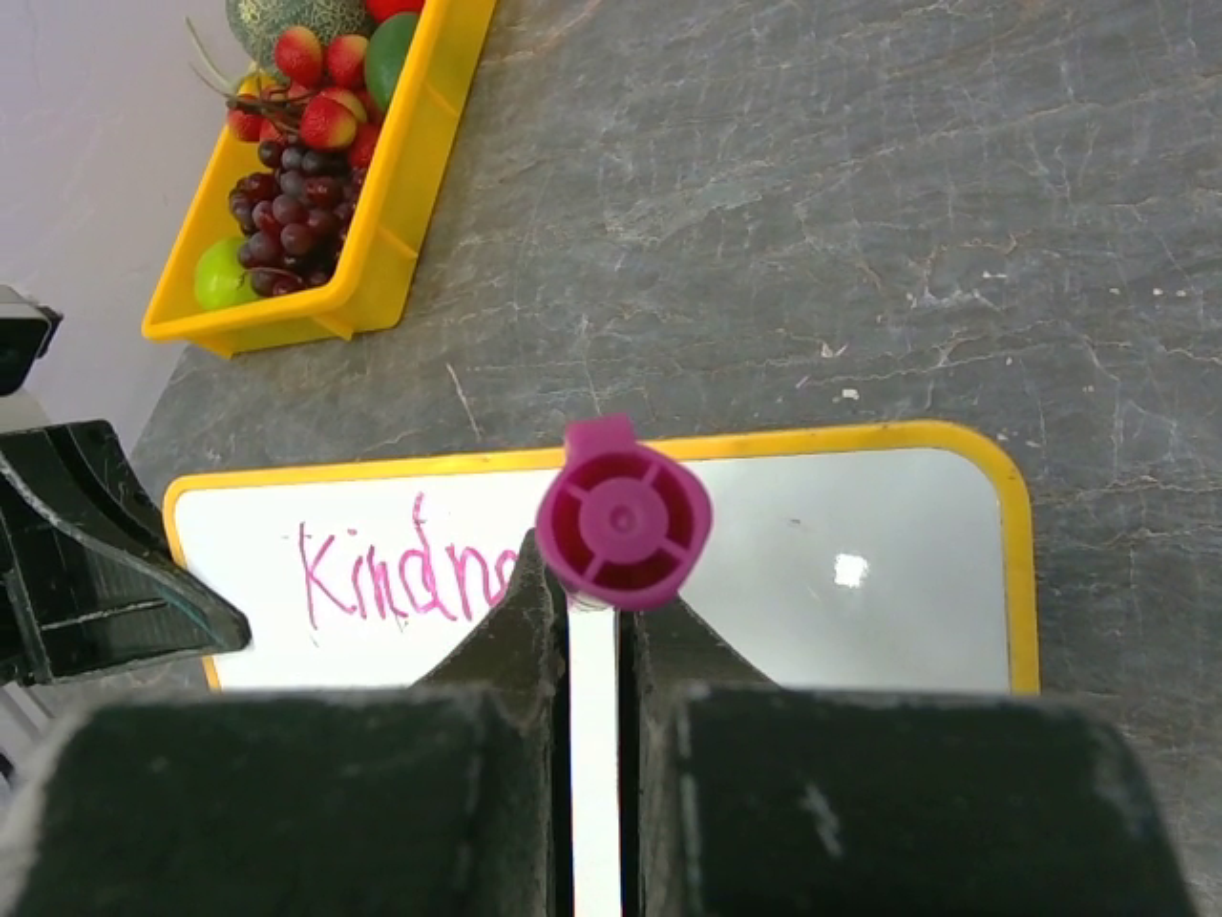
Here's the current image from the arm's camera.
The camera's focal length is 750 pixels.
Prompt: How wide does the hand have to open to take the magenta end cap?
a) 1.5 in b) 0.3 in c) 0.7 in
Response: c

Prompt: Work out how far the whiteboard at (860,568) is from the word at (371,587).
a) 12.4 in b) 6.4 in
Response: b

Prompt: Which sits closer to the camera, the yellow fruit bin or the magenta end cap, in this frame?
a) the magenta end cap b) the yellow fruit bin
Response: a

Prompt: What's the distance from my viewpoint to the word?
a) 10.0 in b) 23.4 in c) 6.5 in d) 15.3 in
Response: a

